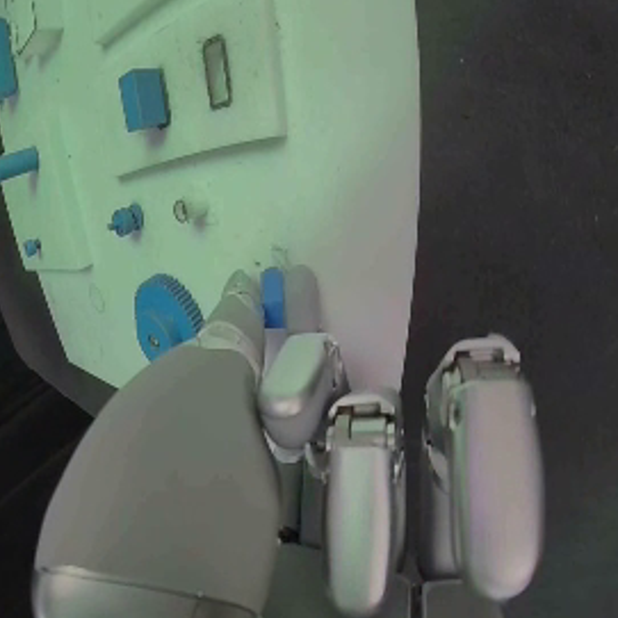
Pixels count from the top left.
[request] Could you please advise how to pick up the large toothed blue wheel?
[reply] Grip it gently by opposite sides of its rim and lift it straight off the board.
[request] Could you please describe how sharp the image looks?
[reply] Slightly blurry and grainy
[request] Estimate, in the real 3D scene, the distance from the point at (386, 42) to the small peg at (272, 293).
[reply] Close to 89 mm.
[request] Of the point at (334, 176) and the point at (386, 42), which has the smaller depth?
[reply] The nearer one is the point at (386, 42).
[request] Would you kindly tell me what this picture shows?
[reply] A grey robotic hand is reaching over a pale board holding several blue parts, including a gear and a rectangular block, with a dark surface beside it.
